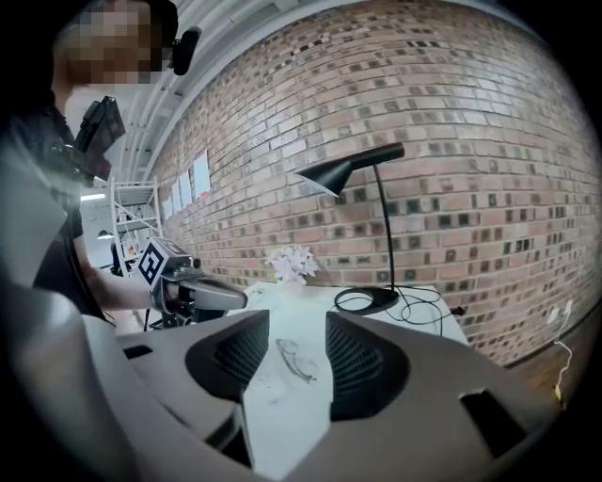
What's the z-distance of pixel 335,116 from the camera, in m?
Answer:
0.427 m or so.
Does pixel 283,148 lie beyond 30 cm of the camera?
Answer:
Yes.
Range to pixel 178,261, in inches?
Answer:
I'd estimate 7.2 in.
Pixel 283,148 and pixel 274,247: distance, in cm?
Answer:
My estimate is 44.7 cm.
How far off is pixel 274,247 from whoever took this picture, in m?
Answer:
It's roughly 0.662 m from the lens.
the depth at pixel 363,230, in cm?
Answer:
About 48.0 cm.
